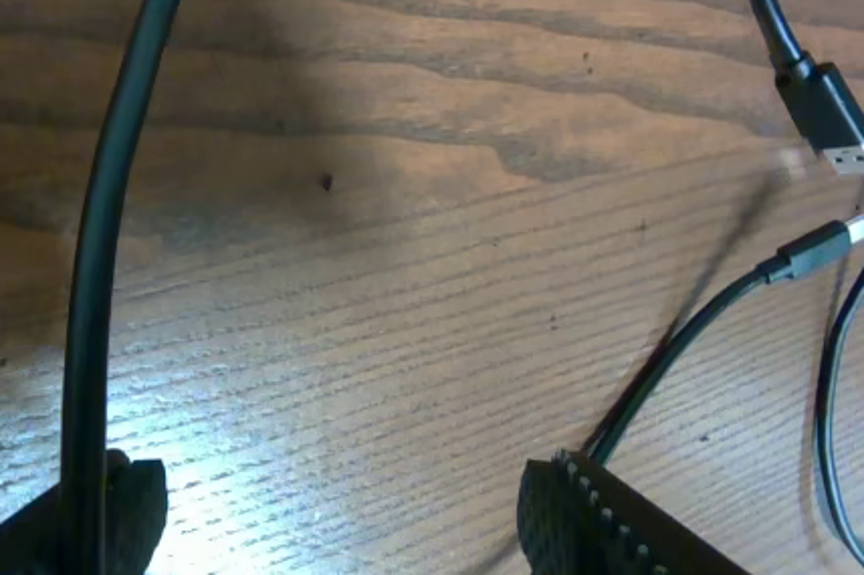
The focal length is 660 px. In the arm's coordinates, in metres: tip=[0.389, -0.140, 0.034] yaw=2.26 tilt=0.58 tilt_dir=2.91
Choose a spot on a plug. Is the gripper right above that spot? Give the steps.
Plug: at (826, 111)
Spot straight below the gripper: (239, 398)
Error right in the image ≈ 0.181 m
Error up in the image ≈ 0.067 m
Image right, in the arm's axes = (cos(yaw), sin(yaw)) = (cos(2.26), sin(2.26)) = (-0.636, 0.772)
Image up, in the arm's axes = (-sin(yaw), cos(yaw)) = (-0.772, -0.636)
Move = error right × image right + error up × image up = 0.181 × (-0.636, 0.772) + 0.067 × (-0.772, -0.636) = (-0.167, 0.097) m
New position = tip + move = (0.389, -0.140) + (-0.167, 0.097) = (0.222, -0.043) m
Length of the move = √((-0.167)² + 0.097²) = 0.193 m
Lined up (within 0.02 m)? 0.193 ≥ 0.02, so no
